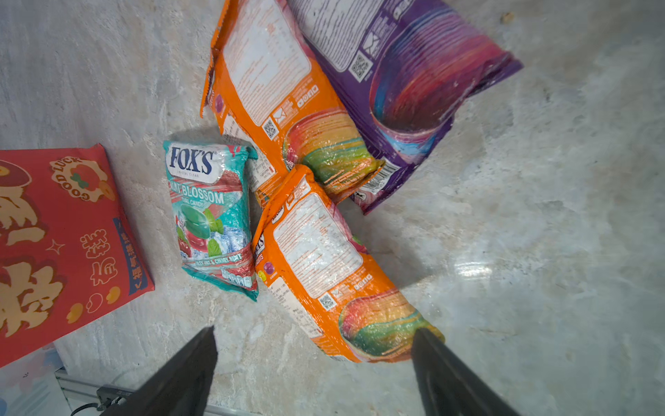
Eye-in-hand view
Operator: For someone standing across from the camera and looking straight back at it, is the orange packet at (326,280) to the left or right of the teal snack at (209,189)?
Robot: left
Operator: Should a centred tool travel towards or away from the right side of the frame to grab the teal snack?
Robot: away from
